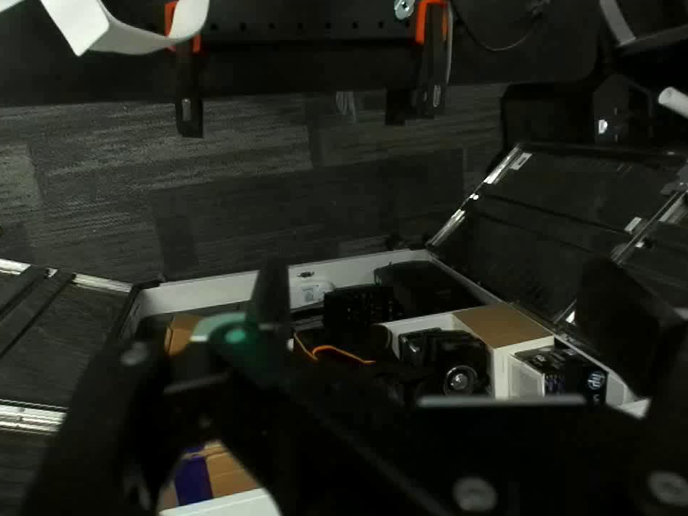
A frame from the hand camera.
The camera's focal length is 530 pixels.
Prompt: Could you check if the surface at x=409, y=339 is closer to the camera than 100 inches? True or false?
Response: True.

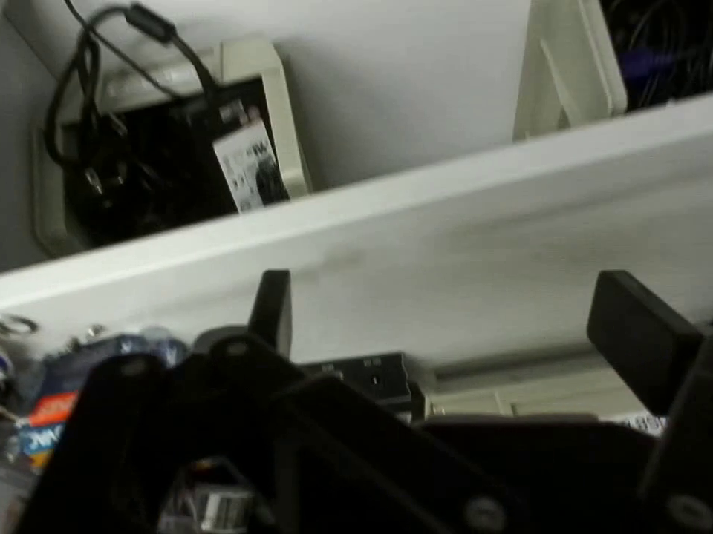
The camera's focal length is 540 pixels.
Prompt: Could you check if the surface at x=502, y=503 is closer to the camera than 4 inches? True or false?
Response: True.

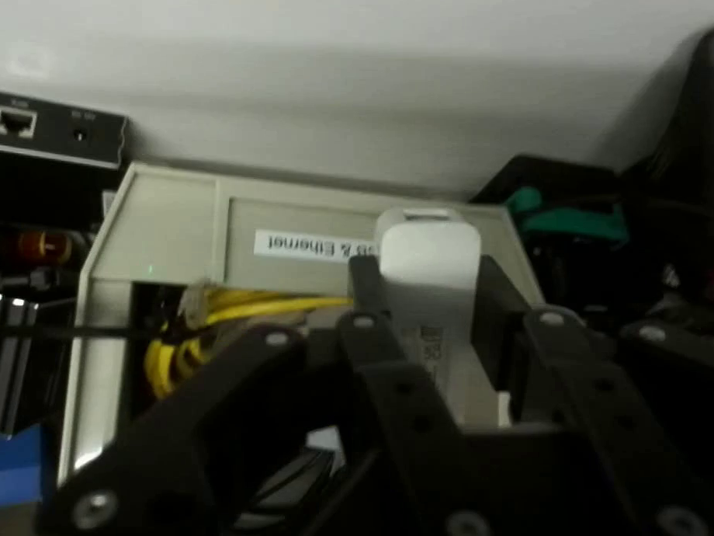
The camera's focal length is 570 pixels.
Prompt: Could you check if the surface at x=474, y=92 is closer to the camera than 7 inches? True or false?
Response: False.

